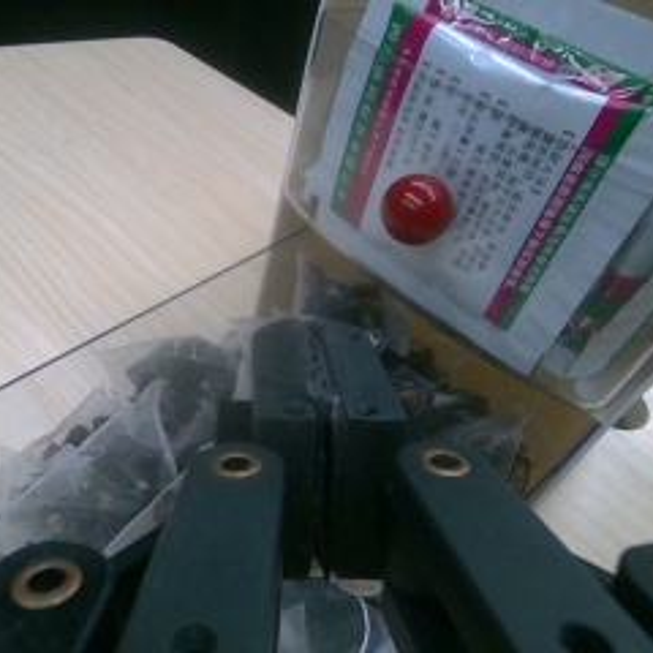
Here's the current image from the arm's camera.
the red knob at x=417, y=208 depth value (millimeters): 141
